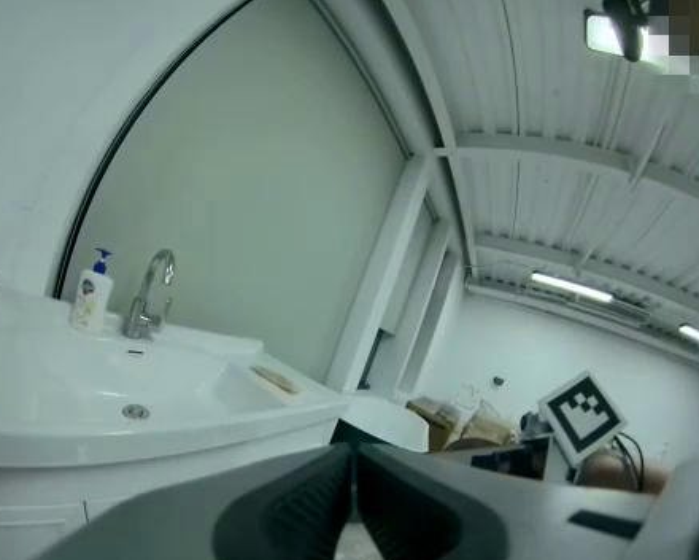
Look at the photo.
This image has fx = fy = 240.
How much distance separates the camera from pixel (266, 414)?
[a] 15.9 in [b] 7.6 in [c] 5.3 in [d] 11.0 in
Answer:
[a]
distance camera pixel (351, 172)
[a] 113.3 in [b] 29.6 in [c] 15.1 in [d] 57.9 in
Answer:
[d]
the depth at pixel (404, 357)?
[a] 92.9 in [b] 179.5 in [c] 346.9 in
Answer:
[a]
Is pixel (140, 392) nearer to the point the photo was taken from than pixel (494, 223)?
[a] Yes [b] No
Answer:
[a]
